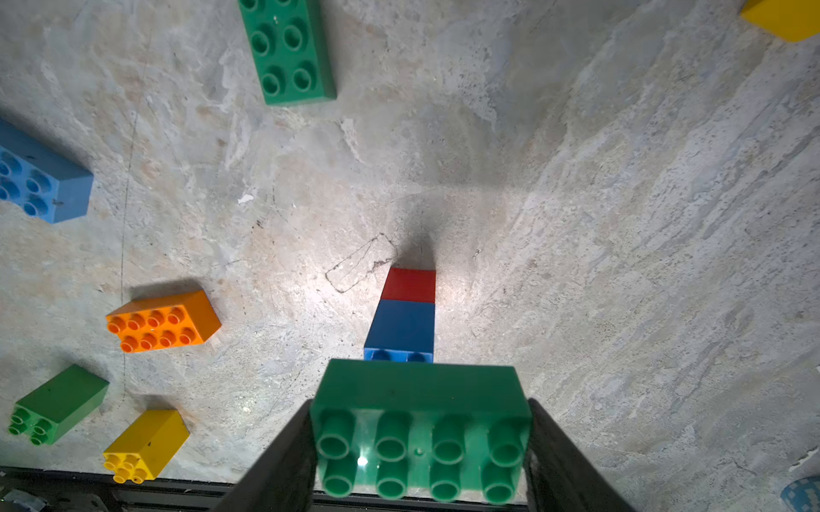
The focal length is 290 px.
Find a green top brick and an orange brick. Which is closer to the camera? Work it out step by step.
Green top brick: at (283, 24), depth ≈ 13.6 cm
Orange brick: at (166, 322), depth ≈ 20.5 cm
Comparison: 13.6 < 20.5
Closer to the camera: green top brick
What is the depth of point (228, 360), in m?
0.240
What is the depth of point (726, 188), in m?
0.168
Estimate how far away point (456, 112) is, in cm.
16.1
